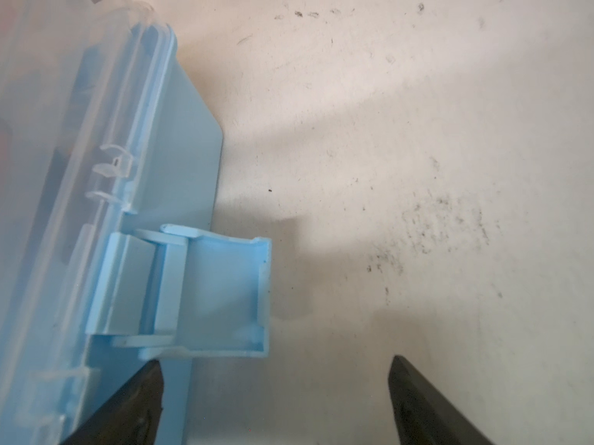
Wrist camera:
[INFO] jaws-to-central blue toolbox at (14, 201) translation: Left 7.5 centimeters / up 6.0 centimeters / forward 0.9 centimeters.
